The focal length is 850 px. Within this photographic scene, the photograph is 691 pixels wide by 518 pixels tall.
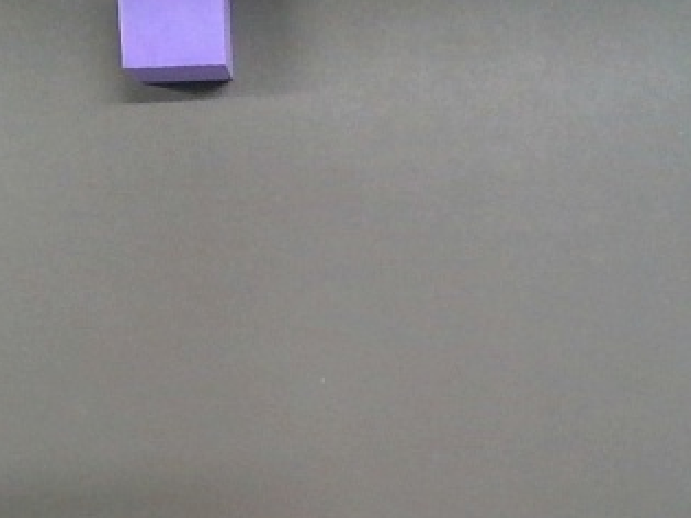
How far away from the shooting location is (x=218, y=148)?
1.877 feet

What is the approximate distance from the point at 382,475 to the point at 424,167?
0.213 m

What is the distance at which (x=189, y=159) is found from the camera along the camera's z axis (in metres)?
0.572

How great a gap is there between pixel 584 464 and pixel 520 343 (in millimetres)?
99

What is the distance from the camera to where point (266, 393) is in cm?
58.2

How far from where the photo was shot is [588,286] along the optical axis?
591mm

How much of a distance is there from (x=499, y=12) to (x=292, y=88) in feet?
0.466

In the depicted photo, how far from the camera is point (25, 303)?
569mm

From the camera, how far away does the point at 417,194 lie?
58.1 cm

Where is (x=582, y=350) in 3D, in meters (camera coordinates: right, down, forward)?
(0.163, 0.064, 0.593)

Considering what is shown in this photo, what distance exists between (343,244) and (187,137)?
0.125 meters

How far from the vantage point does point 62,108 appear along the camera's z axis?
22.24 inches

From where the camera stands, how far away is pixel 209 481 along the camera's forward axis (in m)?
0.582

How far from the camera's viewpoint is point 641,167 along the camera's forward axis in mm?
589

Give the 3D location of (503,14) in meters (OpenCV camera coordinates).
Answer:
(0.101, -0.157, 0.579)

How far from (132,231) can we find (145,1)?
148 millimetres

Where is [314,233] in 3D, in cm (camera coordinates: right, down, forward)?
(-2.1, -1.6, 57.9)

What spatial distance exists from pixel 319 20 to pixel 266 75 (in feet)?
0.159
